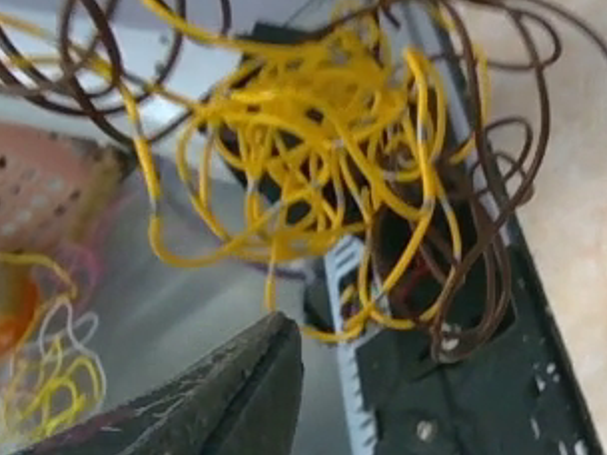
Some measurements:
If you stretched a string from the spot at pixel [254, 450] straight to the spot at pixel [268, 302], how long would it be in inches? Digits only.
18.5
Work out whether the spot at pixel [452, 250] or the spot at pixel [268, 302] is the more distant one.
spot at pixel [268, 302]
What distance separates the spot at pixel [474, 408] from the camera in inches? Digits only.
16.9
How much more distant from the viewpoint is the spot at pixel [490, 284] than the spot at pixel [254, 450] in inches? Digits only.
12.9
